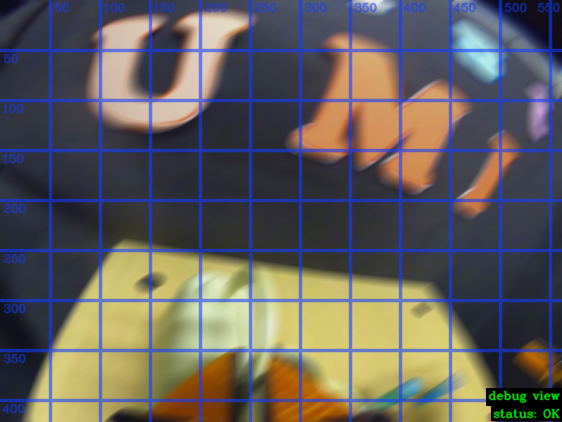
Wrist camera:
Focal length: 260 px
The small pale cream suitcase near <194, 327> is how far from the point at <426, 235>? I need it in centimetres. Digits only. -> 62.3
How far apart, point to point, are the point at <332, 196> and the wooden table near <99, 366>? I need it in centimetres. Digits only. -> 56.7
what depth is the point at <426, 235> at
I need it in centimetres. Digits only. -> 58.7
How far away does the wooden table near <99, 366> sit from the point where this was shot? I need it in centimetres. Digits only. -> 23.0
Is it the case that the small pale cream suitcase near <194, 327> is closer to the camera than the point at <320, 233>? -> Yes.
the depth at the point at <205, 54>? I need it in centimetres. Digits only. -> 35.7
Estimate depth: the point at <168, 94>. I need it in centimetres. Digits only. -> 39.0
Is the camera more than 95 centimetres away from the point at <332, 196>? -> No.
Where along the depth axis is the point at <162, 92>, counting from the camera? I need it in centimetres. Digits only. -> 38.6
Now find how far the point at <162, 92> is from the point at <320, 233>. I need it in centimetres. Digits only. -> 48.3
